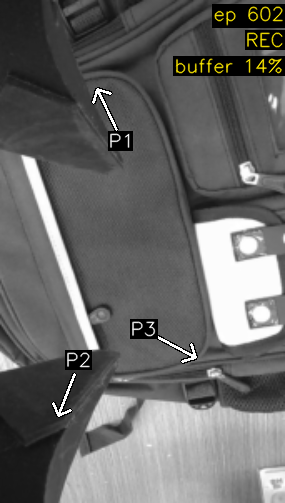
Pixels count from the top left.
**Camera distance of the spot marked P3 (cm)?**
27.3

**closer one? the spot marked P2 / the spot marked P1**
spot marked P2

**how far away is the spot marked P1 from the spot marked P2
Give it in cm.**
21.5

